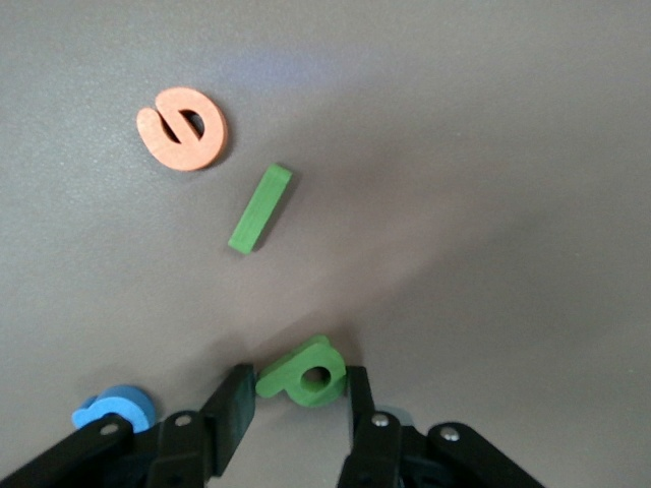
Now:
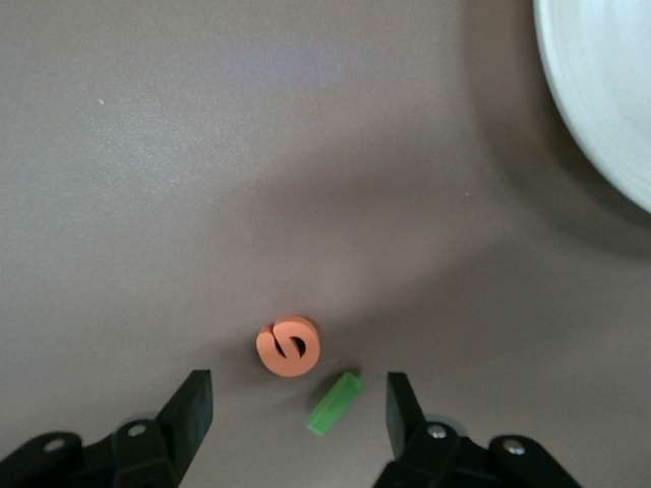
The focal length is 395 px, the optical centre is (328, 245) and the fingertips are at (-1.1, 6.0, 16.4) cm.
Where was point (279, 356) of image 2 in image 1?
[169, 140]
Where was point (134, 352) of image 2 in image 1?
out of view
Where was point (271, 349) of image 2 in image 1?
[157, 130]
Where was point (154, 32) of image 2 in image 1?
out of view
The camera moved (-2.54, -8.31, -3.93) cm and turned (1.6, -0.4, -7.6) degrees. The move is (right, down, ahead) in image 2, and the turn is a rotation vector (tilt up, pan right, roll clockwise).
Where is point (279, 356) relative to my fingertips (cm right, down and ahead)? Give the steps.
Same point in image 1: (169, 140)
Lens distortion: small
With the camera's turn undone = (169, 140) rotated by (-1.6, 0.4, 7.6) degrees = (188, 132)
Disparity in y = 132 − 356 = -224 px
Pixels from centre = 132 − 245 = -113 px
Depth = (focal length × move down − pixels from centre × move ahead) / disparity = (395 × (-8.31) − (-113) × (-3.93)) / (-224) = (-3282.45 − 444.09) / (-224) = -3726.54 / (-224) = 16.6 cm
Right of the camera = (x − centre x) × depth / focal length = (279 − 328) × 16.6 / 395 = -2.1 cm
Down from the camera = (y − centre y) × depth / focal length = (356 − 245) × 16.6 / 395 = 4.7 cm
From the fingertips = (right, down, depth) − fingertips = (-2.1, 4.7, 16.6) − (-1.1, 6.0, 16.4) = (-1.0, -1.3, 0.2) cm
Between the fingers? maybe
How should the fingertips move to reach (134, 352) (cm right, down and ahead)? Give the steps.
Same point in image 1: out of view, so can't triangulate
Depth ≈ 17.4 cm
Right of the camera = (x − centre x) × depth / focal length = (134 − 328) × 17.4 / 395 = -8.5 cm
Down from the camera = (y − centre y) × depth / focal length = (352 − 245) × 17.4 / 395 = 4.7 cm
From the fingertips = (right, down, depth) − fingertips = (-8.5, 4.7, 17.4) − (-1.1, 6.0, 16.4) = (-7.4, -1.3, 1.0) cm
Between the fingers? no
